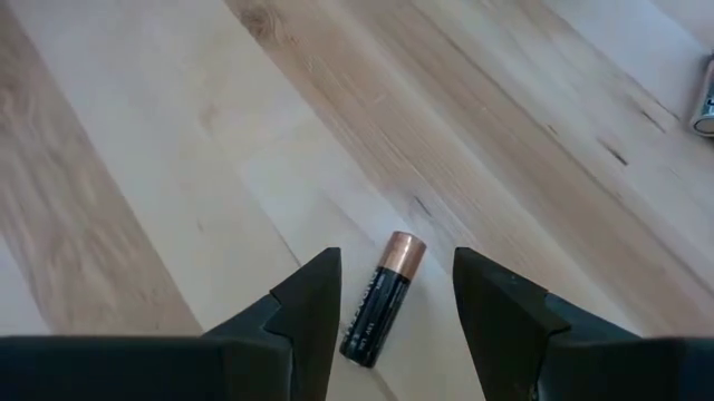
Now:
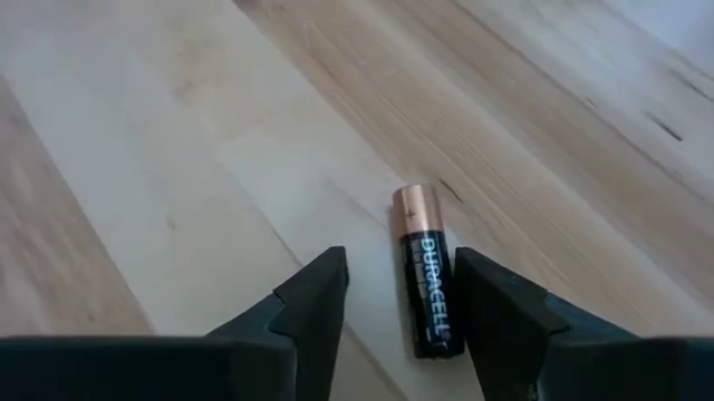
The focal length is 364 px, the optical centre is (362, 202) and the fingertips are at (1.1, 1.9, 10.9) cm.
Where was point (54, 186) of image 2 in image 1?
[113, 195]
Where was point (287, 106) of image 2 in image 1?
[294, 132]
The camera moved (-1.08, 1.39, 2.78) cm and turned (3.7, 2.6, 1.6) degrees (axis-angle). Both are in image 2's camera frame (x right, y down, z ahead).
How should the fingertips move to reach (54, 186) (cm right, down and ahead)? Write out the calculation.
Match in image 1: (113, 195)
Lens distortion: small
Without the rotation = (113, 195) rotated by (-3.7, -2.6, -1.6) degrees = (88, 226)
Shift in y = 226 − 186 = 40 px
Pixels from centre = 226 − 202 = 24 px
Depth = (focal length × move down − pixels from centre × move ahead) / shift = (364 × 1.39 − 24 × 2.78) / 40 = (505.96 − 66.72) / 40 = 439.24 / 40 = 11.0 cm
Right of the camera ≈ -9.5 cm
Down from the camera ≈ -0.5 cm
From the fingertips = (right, down, depth) − fingertips = (-9.5, -0.5, 11.0) − (1.1, 1.9, 10.9) = (-10.6, -2.4, 0.1) cm
Is that point where the fingertips would close? no
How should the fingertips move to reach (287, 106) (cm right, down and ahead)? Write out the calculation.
Match in image 1: (294, 132)
Lens distortion: small
Without the rotation = (294, 132) rotated by (-3.7, -2.6, -1.6) degrees = (276, 158)
Shift in y = 158 − 106 = 52 px
Pixels from centre = 158 − 202 = -44 px
Depth = (focal length × move down − pixels from centre × move ahead) / shift = (364 × 1.39 − (-44) × 2.78) / 52 = (505.96 − (-122.32)) / 52 = 628.28 / 52 = 12.1 cm
Right of the camera = (x − centre x) × depth / focal length = (287 − 362) × 12.1 / 364 = -2.5 cm
Down from the camera = (y − centre y) × depth / focal length = (106 − 202) × 12.1 / 364 = -3.2 cm
From the fingertips = (right, down, depth) − fingertips = (-2.5, -3.2, 12.1) − (1.1, 1.9, 10.9) = (-3.6, -5.1, 1.2) cm
Is that point where the fingertips would close? no
